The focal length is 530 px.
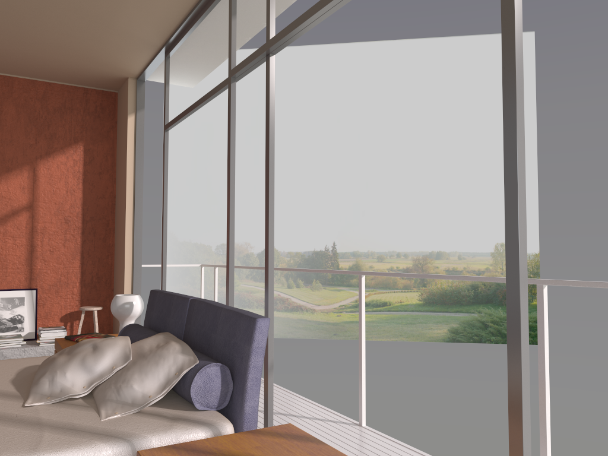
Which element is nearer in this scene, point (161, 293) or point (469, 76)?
point (161, 293)

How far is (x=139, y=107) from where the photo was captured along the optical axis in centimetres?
585

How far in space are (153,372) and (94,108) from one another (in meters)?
4.84

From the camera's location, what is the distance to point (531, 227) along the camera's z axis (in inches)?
833

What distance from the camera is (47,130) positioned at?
19.4ft

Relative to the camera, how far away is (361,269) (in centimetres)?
2213

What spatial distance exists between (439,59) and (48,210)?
19533mm

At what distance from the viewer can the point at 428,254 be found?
71.3 feet

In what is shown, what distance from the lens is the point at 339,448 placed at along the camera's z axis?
3041 millimetres

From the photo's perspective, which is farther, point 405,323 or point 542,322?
point 405,323

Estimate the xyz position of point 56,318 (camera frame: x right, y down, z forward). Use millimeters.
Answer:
(-2769, 1011, 5881)

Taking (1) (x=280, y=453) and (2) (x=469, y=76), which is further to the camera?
(2) (x=469, y=76)

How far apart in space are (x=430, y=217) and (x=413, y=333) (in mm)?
4844

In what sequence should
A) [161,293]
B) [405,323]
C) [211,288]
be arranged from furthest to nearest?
1. [211,288]
2. [405,323]
3. [161,293]

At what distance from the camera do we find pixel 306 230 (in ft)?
74.1

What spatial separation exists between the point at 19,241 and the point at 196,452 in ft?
16.2

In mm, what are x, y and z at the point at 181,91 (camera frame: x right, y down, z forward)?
(-5519, -6190, 23816)

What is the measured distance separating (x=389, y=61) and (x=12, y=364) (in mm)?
21619

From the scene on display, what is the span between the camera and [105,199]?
6.20 meters

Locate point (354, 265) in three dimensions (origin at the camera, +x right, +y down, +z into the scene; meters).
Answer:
(2.11, 1.59, 22.19)

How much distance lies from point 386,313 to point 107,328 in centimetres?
1690

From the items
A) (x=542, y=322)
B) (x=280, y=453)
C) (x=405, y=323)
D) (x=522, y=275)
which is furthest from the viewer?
(x=405, y=323)

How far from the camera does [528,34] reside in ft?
70.7
